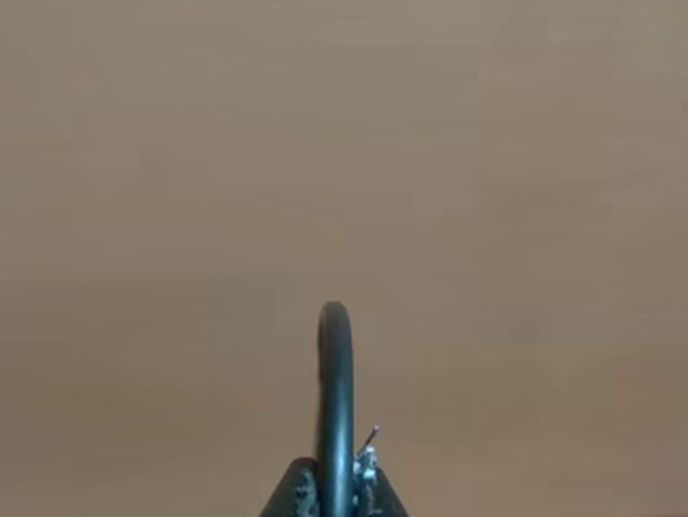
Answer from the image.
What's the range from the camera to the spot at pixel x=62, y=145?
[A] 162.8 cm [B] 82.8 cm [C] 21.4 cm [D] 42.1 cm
D
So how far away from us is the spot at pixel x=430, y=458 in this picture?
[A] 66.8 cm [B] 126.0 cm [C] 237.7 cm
A
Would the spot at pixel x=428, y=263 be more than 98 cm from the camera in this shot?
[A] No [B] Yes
A
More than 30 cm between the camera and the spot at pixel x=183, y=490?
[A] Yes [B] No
A
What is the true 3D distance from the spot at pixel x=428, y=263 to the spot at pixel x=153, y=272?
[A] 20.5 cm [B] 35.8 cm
A
